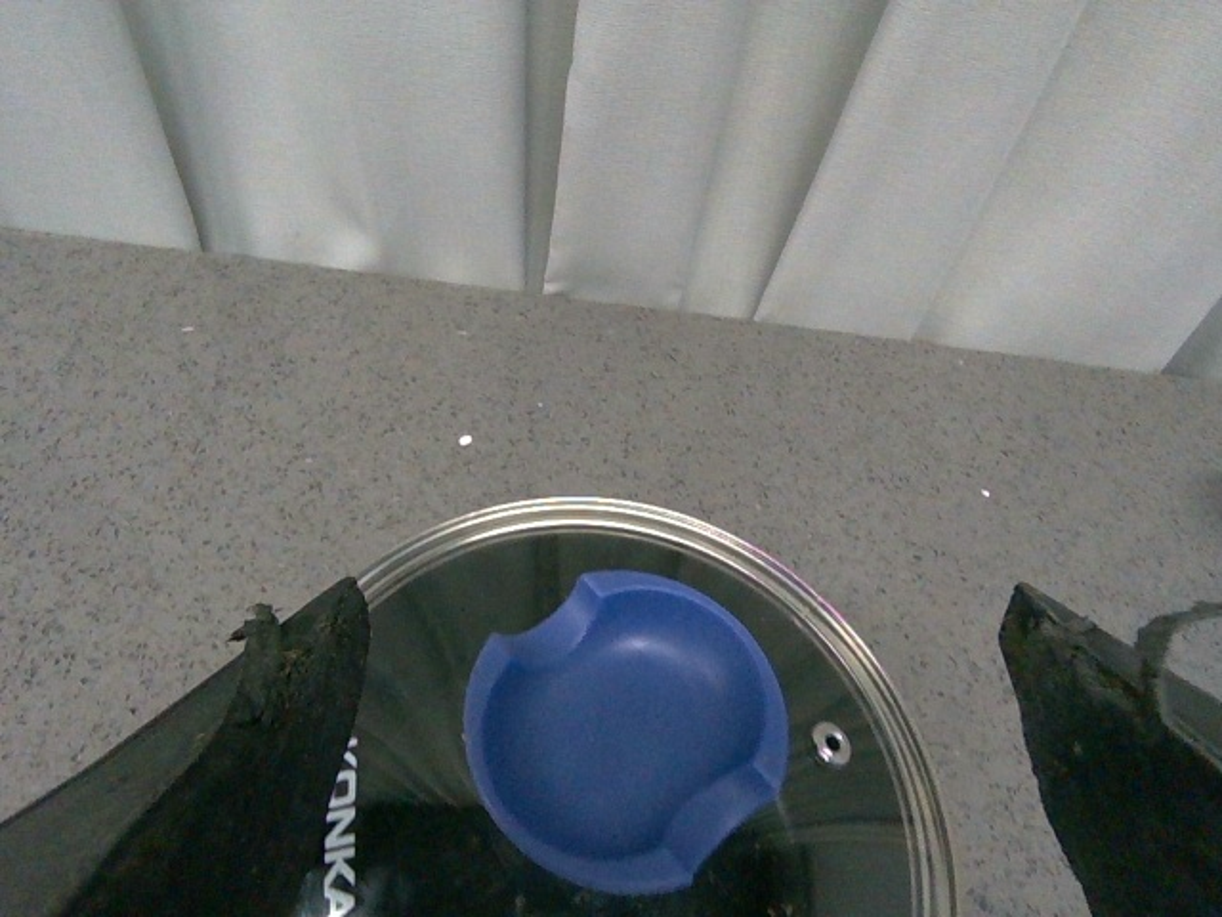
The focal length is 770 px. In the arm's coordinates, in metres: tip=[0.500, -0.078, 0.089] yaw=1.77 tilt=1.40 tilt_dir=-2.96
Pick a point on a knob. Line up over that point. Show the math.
Knob: pixel (629, 726)
Where the gripper would land: (631, 796)
Offset right in the picture ≈ 0.000 m
Offset up in the picture ≈ 0.013 m
Picture right, in the arm's axes = (cos(yaw), sin(yaw)) = (cos(1.77), sin(1.77)) = (-0.198, 0.980)
Picture up, in the arm's axes = (-sin(yaw), cos(yaw)) = (-0.980, -0.198)
Move = offset right × picture right + offset up × picture up = 0.000 × (-0.198, 0.980) + 0.013 × (-0.980, -0.198) = (-0.013, -0.003) m
Target = tip + move = (0.500, -0.078) + (-0.013, -0.003) = (0.487, -0.081) m
Length of the move = √((-0.013)² + (-0.003)²) = 0.013 m
Lined up to begin with (within 0.02 m)? 0.013 < 0.02, so yes
